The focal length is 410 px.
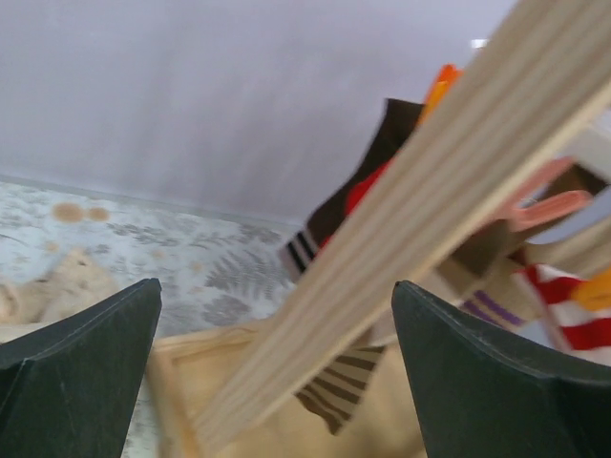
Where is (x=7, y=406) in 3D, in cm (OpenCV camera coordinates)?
(-4.8, 2.9, 6.3)

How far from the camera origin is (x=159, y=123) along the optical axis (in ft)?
1.858

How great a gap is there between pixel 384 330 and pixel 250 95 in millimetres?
416

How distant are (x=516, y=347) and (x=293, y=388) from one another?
0.224m

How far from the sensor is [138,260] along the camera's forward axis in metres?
0.567

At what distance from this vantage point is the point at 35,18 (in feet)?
1.425

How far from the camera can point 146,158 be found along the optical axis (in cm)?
60.4

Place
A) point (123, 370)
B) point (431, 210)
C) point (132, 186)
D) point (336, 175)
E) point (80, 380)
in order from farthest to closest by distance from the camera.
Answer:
point (336, 175) > point (132, 186) > point (431, 210) > point (123, 370) > point (80, 380)

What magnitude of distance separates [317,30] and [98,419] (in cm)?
53.9

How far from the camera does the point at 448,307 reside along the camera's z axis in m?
0.113

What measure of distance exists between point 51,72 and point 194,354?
388 millimetres

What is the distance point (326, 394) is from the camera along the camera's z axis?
0.396 m

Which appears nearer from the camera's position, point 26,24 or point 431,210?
point 431,210

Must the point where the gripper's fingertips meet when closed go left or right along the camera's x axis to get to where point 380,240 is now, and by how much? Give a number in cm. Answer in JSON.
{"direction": "right", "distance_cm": 4.9}

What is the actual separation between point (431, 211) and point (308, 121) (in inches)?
18.65

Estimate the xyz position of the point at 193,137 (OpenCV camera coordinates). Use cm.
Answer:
(-16.6, -13.5, 59.9)

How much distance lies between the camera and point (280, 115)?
24.15 inches

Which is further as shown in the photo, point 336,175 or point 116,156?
point 336,175

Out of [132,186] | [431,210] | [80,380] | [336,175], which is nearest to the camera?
[80,380]

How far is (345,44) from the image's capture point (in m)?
0.560

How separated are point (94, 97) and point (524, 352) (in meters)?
0.570

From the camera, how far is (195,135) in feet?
1.963

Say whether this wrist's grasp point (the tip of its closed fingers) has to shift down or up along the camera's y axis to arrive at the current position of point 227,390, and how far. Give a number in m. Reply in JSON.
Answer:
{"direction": "down", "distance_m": 0.119}

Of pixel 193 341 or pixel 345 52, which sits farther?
pixel 345 52

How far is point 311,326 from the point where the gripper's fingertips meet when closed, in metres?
0.120

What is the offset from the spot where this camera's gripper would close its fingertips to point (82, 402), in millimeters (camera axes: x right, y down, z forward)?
(-39, 18, -61)

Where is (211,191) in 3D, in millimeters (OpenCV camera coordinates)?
(-159, -64, 684)
